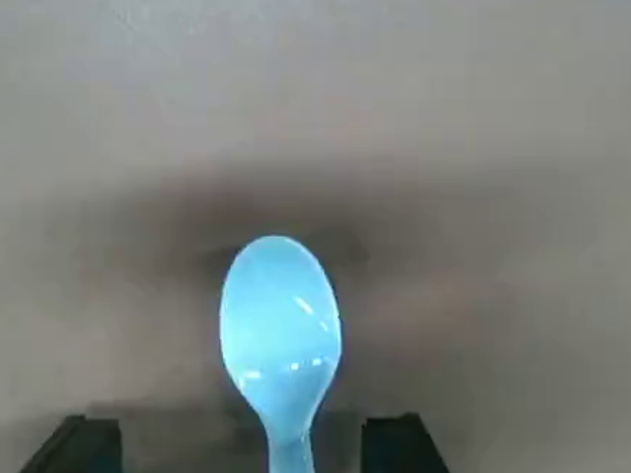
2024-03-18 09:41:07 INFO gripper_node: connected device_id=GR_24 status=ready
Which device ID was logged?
The logged device ID is GR_24.
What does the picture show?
A shiny light blue spoon is held upright between two dark gripper fingers in front of a plain, greyish-brown surface.
please estimate depth for the blue spoon at (282, 334)
That's 14 cm.
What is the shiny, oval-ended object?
A spoon
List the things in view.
Blue spoon, two dark gripper fingers, plain greyish surface
